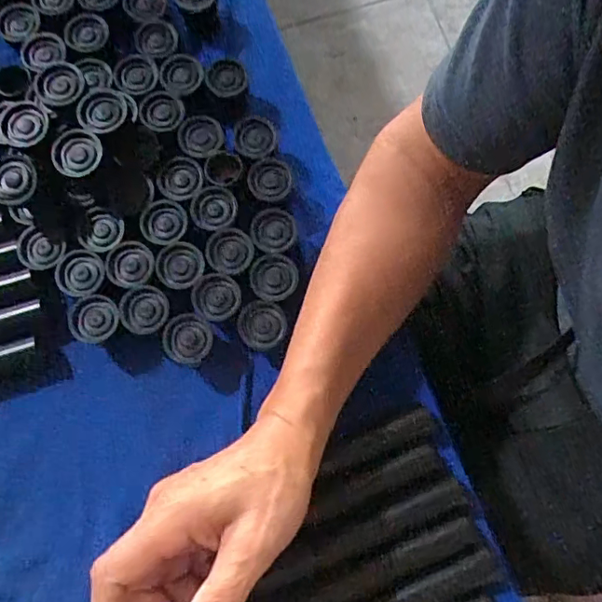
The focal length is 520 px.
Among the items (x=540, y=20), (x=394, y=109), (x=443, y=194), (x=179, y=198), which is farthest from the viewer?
(x=394, y=109)

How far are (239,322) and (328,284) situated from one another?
2.79 inches

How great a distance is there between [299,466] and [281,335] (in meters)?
0.105

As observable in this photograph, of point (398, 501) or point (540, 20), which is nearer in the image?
point (540, 20)

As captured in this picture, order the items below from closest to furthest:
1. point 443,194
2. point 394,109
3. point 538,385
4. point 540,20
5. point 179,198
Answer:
1. point 540,20
2. point 443,194
3. point 179,198
4. point 538,385
5. point 394,109

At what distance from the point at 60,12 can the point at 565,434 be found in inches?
21.04

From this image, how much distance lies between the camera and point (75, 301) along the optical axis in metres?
0.369

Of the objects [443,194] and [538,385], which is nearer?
[443,194]

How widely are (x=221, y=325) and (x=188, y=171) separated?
12.0 centimetres

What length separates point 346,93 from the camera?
108.7 cm

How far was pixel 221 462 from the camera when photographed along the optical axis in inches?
11.35

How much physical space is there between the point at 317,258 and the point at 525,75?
172mm

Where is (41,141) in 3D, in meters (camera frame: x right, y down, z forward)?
(-0.182, -0.112, 0.364)

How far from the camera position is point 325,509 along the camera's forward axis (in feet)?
1.179

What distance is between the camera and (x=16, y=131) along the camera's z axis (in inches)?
14.15

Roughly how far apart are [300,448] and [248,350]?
3.81 inches

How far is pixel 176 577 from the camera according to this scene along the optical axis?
11.50 inches

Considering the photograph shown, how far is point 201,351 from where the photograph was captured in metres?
0.370

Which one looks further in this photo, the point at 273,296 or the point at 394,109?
the point at 394,109

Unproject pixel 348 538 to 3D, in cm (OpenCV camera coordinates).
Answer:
(3.2, 16.3, 35.7)

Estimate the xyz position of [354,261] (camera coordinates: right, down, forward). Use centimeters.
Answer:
(3.6, -2.6, 34.5)

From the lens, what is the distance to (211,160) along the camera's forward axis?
15.49 inches

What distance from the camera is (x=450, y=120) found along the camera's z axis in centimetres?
32.5
